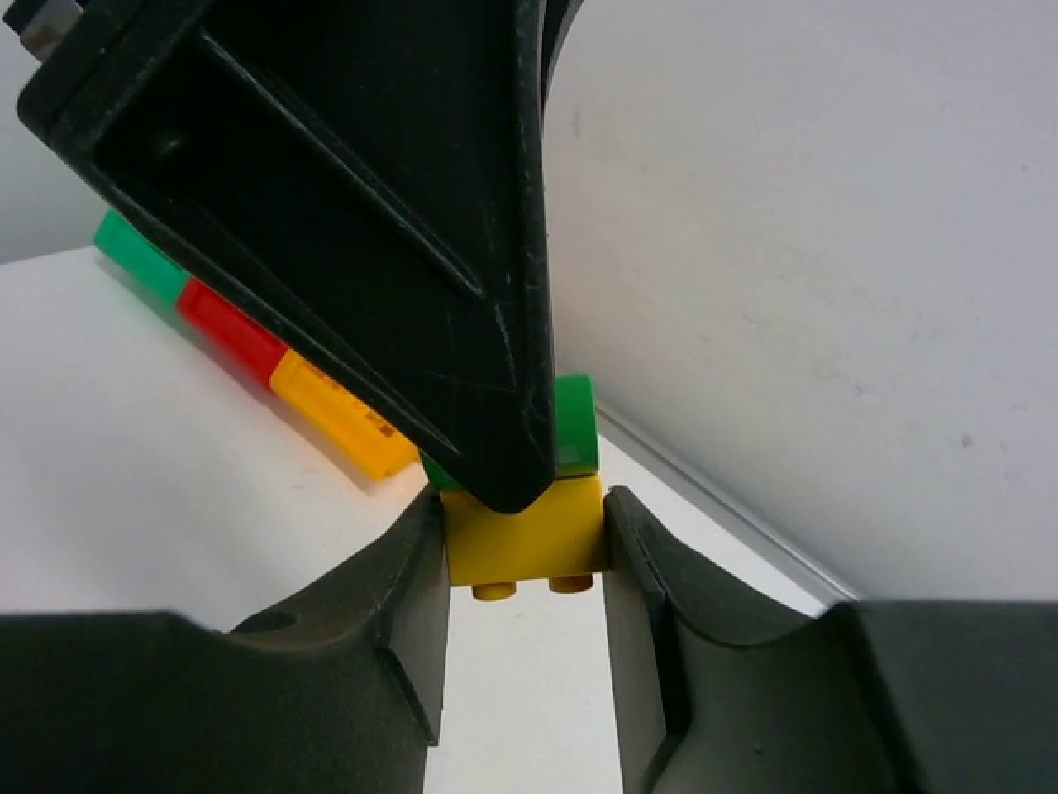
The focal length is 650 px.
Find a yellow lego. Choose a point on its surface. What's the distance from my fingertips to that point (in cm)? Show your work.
Where the fingertips would meet: pixel (528, 503), depth ~ 14.9 cm
Yellow lego: pixel (366, 437), depth ~ 45.1 cm
Ahead = object depth - fingertip depth = 45.1 - 14.9 = 30.2 cm
Right of the fingertips ~ -11.7 cm
Down from the fingertips ~ 0.2 cm
Total distance = sqrt(ahead**2 + right**2 + down**2) = sqrt(30.2**2 + (-11.7)**2 + 0.2**2) = 32.4 cm
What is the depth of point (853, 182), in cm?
42.4
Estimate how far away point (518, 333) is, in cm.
10.1
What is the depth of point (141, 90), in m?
0.077
